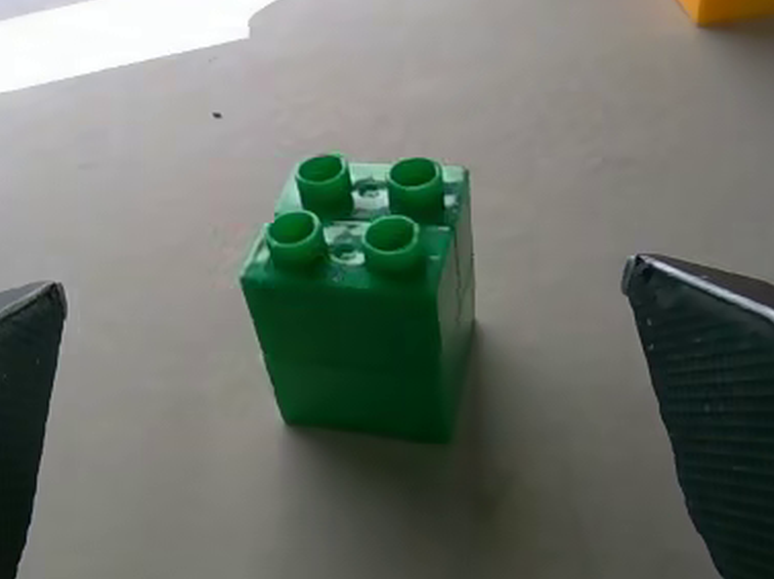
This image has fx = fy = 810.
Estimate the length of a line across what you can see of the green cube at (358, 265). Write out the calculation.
Real span ≈ 4.6 cm
Edges: (354, 431), (361, 165)
Span in pixels = √((361 − 354)² + (431 − 165)²) = 266 px
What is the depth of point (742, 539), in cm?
7.8
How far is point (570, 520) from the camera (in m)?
0.118
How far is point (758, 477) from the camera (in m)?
0.075
